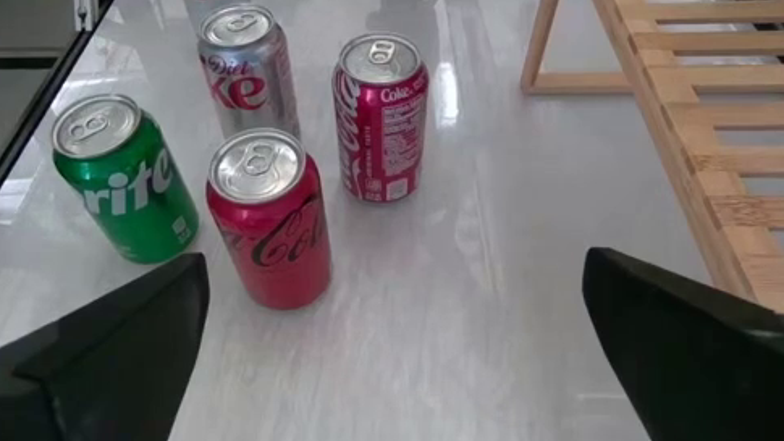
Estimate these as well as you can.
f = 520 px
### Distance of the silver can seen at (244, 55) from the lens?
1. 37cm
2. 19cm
1

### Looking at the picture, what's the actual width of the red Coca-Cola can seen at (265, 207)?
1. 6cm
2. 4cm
1

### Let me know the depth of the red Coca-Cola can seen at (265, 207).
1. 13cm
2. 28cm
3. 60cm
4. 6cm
2

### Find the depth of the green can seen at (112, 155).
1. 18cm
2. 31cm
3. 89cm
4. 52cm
2

